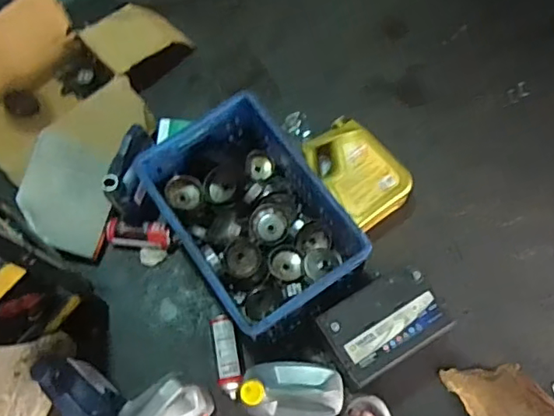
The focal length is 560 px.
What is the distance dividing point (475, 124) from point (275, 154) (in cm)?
59.5

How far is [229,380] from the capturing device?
50.77 inches

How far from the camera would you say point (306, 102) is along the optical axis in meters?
1.592

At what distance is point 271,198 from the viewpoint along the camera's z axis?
1357 mm

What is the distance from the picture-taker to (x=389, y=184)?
1385 mm

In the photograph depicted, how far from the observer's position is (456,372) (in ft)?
4.344

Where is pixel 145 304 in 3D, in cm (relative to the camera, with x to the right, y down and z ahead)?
(-33.6, 24.5, 141.8)

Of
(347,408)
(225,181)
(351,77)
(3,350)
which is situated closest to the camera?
(3,350)

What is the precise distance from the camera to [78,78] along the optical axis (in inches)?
62.07

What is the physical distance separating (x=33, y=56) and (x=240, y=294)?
88.2 cm

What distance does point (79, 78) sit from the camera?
157.5 centimetres

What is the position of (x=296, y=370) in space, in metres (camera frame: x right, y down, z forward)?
(0.038, 0.324, 1.110)

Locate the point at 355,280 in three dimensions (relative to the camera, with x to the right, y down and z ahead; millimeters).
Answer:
(195, 180, 1385)

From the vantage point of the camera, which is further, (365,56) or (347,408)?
(365,56)

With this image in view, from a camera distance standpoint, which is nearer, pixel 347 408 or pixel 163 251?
pixel 347 408

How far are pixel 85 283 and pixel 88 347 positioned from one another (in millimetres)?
162

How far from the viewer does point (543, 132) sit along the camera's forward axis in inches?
61.97

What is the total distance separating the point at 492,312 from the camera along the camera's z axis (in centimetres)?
138.2

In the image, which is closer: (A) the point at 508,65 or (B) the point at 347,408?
(B) the point at 347,408

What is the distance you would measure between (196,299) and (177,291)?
0.051m

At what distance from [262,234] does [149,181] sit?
0.971 ft

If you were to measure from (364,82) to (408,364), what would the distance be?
2.556 ft

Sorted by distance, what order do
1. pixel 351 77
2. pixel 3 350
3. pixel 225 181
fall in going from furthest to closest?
pixel 351 77
pixel 225 181
pixel 3 350
